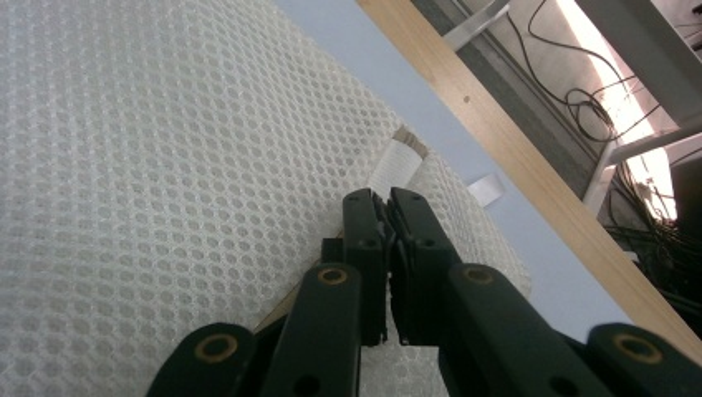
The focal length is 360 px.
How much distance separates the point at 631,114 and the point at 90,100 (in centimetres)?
190.4

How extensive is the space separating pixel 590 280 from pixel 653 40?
1.32 meters

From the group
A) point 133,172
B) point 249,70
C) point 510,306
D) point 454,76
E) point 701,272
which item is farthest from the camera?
point 701,272

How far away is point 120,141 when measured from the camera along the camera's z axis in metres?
0.09

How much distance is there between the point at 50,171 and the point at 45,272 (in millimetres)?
24

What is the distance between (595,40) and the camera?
1554 mm

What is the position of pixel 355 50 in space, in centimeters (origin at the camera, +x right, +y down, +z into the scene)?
(0.2, -6.0, 14.5)

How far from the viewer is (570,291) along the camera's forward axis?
158 millimetres

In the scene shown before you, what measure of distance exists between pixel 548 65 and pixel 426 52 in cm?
149.1

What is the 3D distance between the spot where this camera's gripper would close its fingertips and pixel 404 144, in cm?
2.5

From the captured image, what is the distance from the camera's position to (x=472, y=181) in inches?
6.00

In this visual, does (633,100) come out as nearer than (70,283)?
No

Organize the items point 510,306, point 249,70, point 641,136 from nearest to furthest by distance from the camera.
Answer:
point 510,306 → point 249,70 → point 641,136

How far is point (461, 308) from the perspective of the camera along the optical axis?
6.3 cm

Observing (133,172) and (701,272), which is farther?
(701,272)

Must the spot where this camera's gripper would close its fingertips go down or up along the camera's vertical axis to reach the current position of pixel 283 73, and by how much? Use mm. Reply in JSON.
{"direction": "up", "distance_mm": 48}

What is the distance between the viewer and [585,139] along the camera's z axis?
1.37 meters

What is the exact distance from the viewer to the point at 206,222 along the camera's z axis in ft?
0.26

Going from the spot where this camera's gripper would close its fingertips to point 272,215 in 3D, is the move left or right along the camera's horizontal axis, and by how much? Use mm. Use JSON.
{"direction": "left", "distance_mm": 28}

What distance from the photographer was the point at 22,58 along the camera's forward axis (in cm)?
8.8

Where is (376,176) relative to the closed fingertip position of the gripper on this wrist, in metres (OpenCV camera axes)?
(-0.001, -0.013, -0.011)

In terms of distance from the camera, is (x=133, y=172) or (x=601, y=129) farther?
(x=601, y=129)

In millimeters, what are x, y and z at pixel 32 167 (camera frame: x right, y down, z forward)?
(-73, -7, 82)

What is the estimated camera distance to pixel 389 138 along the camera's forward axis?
112 millimetres

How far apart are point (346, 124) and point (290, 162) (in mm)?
26

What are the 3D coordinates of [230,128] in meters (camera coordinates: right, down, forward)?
(-0.032, -0.019, 0.096)
